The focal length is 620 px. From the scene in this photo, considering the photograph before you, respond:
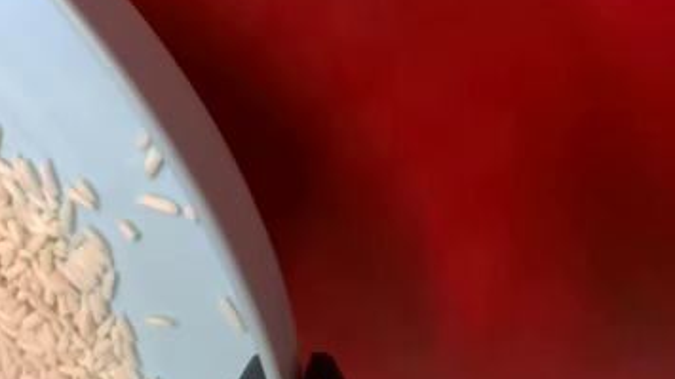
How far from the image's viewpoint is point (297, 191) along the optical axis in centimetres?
13.6

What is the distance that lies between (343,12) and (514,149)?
43mm

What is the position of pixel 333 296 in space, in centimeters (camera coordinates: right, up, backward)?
(-0.1, -2.5, -14.4)

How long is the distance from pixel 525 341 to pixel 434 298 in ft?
0.073

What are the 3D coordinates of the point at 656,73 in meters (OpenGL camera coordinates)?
(0.058, 0.021, -0.115)

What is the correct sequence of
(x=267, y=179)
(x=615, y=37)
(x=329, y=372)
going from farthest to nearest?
1. (x=267, y=179)
2. (x=615, y=37)
3. (x=329, y=372)

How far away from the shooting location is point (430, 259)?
0.137 m

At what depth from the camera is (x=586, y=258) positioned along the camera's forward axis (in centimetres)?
13.1

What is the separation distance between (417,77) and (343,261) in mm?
45

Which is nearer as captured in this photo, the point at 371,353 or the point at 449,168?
the point at 449,168

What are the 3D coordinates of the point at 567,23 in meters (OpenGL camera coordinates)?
(0.042, 0.030, -0.114)

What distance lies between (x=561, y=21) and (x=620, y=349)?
2.83 inches

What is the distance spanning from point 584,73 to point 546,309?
0.169 feet

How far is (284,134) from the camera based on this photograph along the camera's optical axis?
0.431 feet

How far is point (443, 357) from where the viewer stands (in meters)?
0.146

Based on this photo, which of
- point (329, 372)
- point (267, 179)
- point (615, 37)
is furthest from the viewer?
point (267, 179)

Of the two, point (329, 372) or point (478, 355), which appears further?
point (478, 355)

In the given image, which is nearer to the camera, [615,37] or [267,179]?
[615,37]

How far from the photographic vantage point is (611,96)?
0.118m

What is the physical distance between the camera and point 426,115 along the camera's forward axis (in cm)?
12.5

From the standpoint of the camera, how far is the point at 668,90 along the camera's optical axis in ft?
0.380

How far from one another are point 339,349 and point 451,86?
6.8cm

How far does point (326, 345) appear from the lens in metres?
0.149
